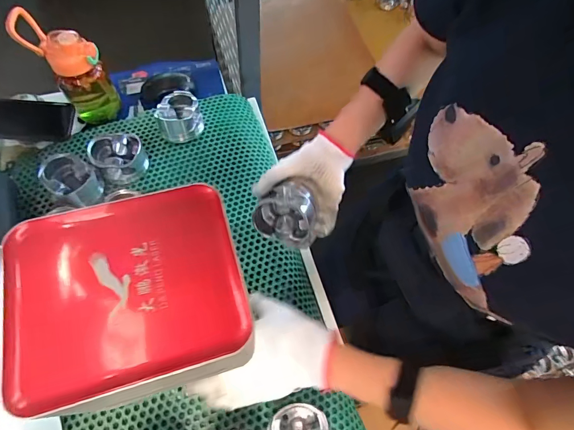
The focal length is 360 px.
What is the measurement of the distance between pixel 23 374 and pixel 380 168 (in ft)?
2.012

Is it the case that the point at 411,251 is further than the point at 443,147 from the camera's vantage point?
Yes

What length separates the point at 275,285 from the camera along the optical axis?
0.576 meters

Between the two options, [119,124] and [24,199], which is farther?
[119,124]

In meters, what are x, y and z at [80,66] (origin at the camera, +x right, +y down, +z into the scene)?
(-0.350, -0.252, 0.615)

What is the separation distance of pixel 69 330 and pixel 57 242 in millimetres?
47

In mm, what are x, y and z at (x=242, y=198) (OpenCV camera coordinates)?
(-79, -30, 647)

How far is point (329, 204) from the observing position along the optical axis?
52.6 centimetres

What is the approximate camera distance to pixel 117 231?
201 mm

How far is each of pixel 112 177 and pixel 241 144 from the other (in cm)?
23.9

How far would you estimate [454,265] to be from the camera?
0.947 ft

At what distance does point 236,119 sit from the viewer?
0.739 m

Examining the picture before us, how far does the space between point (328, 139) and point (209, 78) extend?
0.410 meters

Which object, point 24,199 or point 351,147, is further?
point 24,199

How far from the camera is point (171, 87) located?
747 mm

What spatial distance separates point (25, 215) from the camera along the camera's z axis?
60.6 cm

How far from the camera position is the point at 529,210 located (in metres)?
0.241

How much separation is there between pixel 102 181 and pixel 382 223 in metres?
0.480

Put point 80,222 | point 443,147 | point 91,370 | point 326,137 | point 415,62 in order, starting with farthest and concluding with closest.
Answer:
1. point 326,137
2. point 415,62
3. point 443,147
4. point 80,222
5. point 91,370

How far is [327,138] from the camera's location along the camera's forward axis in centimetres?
50.2

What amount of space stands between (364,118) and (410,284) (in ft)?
0.730

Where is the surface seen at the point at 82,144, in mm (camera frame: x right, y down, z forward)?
(-384, -133, 681)

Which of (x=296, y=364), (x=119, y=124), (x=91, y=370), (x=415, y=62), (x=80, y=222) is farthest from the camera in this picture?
(x=119, y=124)
